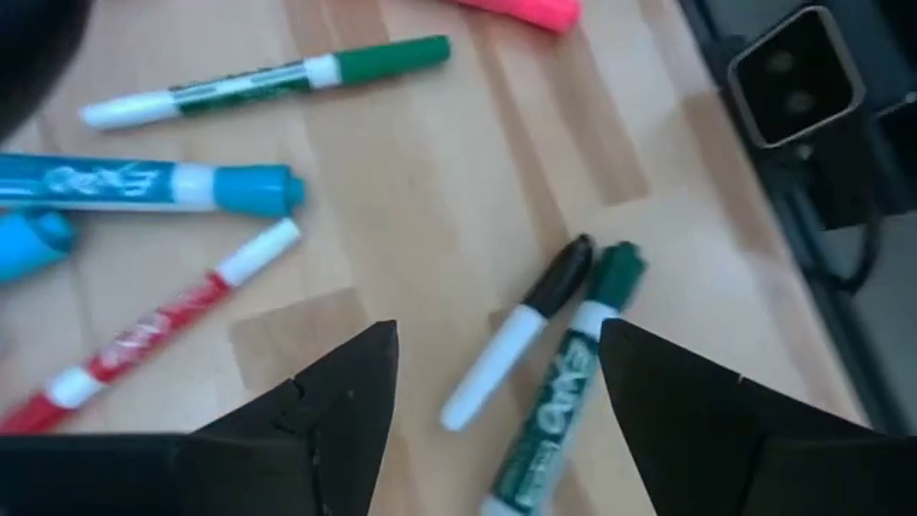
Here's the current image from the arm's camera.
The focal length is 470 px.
[request] If someone wants to set a spoon beside the light blue marker at (52, 181) on the same side as the gripper, which side, right or left, in the camera's view should they use?
[reply] right
[request] Were the wrist camera rolled upside down about its lens axis, would the green marker at (361, 65) show up to the left or right of the light blue marker at (52, 181)?
[reply] left
